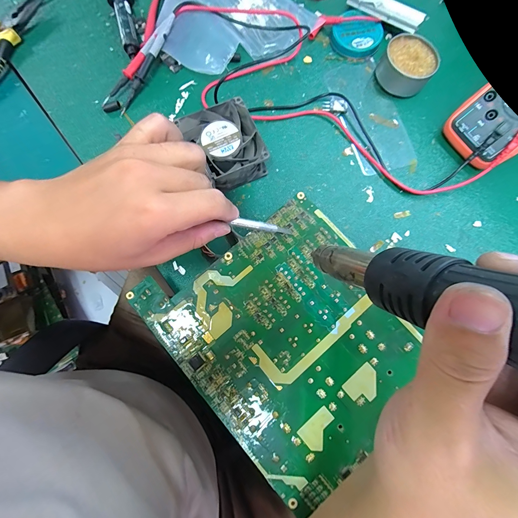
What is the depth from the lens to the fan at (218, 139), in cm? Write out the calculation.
Edges: (207, 108), (245, 184)
Real size parallel to the image plane ≈ 9.5 cm
Size in pixels = √((245 − 207)² + (184 − 108)²) = 85 px
Focal length ≈ 270 px
Depth = focal length × real size ÷ size in pixels = 270 × 9.5 ÷ 85 = 30.2 cm
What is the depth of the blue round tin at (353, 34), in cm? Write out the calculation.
Edges: (329, 34), (384, 34)
Real size parallel to the image plane ≈ 7.0 cm
Size in pixels = 384 − 329 = 55 px
Depth = focal length × real size ÷ size in pixels = 270 × 7.0 ÷ 55 = 34.4 cm
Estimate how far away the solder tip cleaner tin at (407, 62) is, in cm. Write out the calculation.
Edges: (422, 37), (392, 95)
Real size parallel to the image plane ≈ 8.0 cm
Size in pixels = √((422 − 392)² + (95 − 37)²) = 65 px
Depth = focal length × real size ÷ size in pixels = 270 × 8.0 ÷ 65 = 33.2 cm
